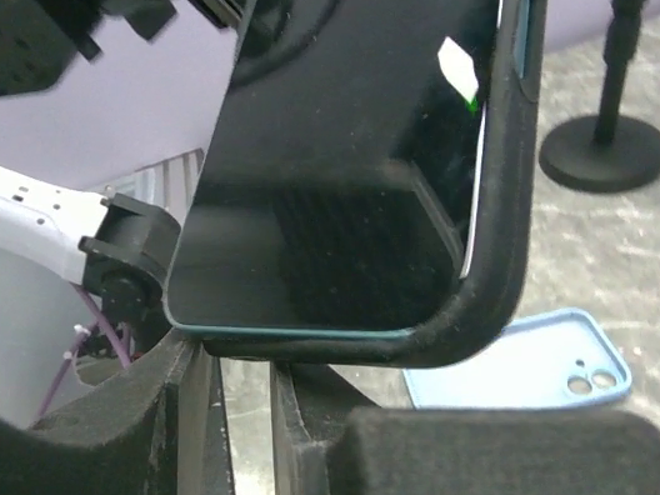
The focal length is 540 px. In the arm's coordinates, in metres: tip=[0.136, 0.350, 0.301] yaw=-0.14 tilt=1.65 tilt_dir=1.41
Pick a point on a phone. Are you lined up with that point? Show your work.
Phone: pixel (326, 243)
Going straight down, the gripper lands: below the picture
Error right in the picture ≈ 0.033 m
Error up in the picture ≈ -0.028 m (as if seen from straight overhead; perspective puts the point's pixel above the landing spot)
Picture right, in the arm's axes = (cos(yaw), sin(yaw)) = (cos(-0.14), sin(-0.14)) = (0.990, -0.140)
Picture up, in the arm's axes = (-sin(yaw), cos(yaw)) = (0.140, 0.990)
Move = error right × picture right + error up × picture up = 0.033 × (0.990, -0.140) + (-0.028) × (0.140, 0.990) = (0.029, -0.032) m
Goal = tip + move = (0.136, 0.350) + (0.029, -0.032) = (0.165, 0.318) m
Distance to move = √(0.029² + (-0.032)²) = 0.043 m
Lined up (within 0.02 m)? 0.043 ≥ 0.02, so no
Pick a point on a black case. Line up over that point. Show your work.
Black case: pixel (470, 319)
Going straight down, the gripper lands: below the picture
Error right in the picture ≈ 0.050 m
Error up in the picture ≈ -0.047 m (as if seen from straight overhead; perspective puts the point's pixel above the landing spot)
Picture right, in the arm's axes = (cos(yaw), sin(yaw)) = (cos(-0.14), sin(-0.14)) = (0.990, -0.140)
Picture up, in the arm's axes = (-sin(yaw), cos(yaw)) = (0.140, 0.990)
Move = error right × picture right + error up × picture up = 0.050 × (0.990, -0.140) + (-0.047) × (0.140, 0.990) = (0.043, -0.054) m
Goal = tip + move = (0.136, 0.350) + (0.043, -0.054) = (0.179, 0.296) m
Distance to move = √(0.043² + (-0.054)²) = 0.069 m
Already lined up (within 0.02 m)? 0.069 ≥ 0.02, so no
